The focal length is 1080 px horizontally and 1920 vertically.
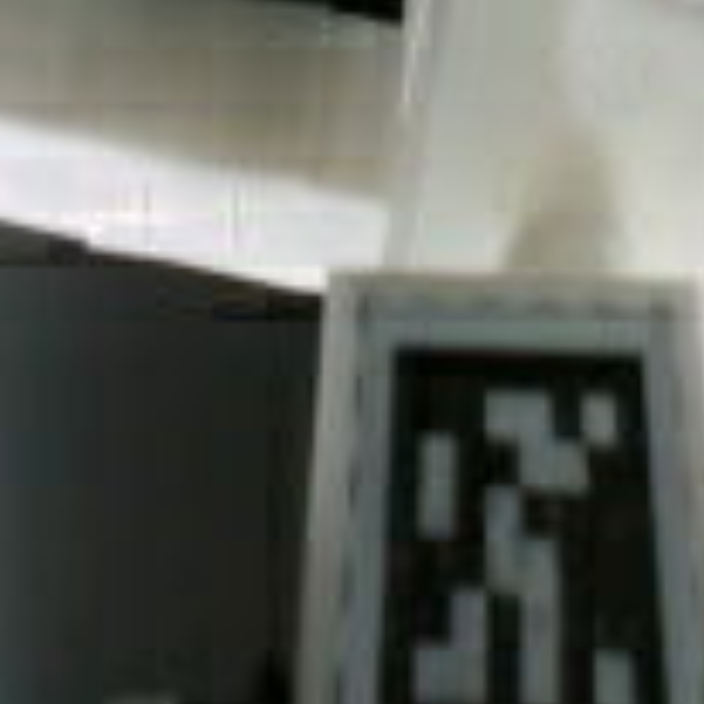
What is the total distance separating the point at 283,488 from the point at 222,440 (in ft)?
0.070

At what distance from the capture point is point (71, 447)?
35.3cm

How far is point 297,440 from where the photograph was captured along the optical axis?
331 mm

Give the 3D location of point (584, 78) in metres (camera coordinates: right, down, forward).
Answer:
(0.023, -0.015, 0.105)

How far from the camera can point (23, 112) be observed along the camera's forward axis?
0.233 m

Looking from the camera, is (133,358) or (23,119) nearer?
(23,119)

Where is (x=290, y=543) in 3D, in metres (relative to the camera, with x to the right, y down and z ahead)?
(-0.020, 0.035, 0.361)

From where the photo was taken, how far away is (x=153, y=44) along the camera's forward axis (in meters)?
0.238

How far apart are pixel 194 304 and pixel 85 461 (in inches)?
2.77

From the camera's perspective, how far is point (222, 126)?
0.232 m

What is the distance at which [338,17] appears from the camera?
24.1 centimetres

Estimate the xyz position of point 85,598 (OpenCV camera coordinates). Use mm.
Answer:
(-95, 49, 403)

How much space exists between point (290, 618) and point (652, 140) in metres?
0.291

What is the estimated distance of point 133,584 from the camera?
39.2 cm

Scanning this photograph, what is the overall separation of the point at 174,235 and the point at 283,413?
0.299 feet

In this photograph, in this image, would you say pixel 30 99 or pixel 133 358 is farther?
pixel 133 358

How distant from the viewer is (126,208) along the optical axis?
9.30 inches

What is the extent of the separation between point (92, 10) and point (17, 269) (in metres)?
0.084

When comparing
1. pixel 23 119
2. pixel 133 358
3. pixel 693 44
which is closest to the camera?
pixel 693 44

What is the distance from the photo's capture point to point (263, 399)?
1.057ft

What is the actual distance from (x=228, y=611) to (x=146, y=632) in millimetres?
37

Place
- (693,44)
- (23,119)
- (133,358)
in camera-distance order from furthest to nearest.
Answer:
(133,358)
(23,119)
(693,44)

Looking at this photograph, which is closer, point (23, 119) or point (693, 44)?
point (693, 44)
